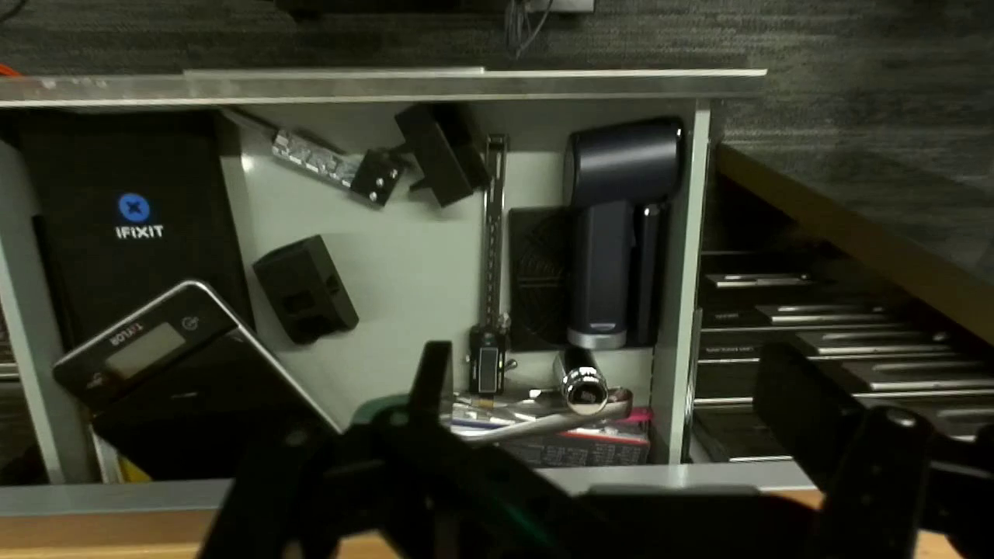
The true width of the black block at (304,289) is 55 mm.
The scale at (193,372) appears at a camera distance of 455 mm.
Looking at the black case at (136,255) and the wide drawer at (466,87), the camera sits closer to the wide drawer.
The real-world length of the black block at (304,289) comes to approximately 79 mm.
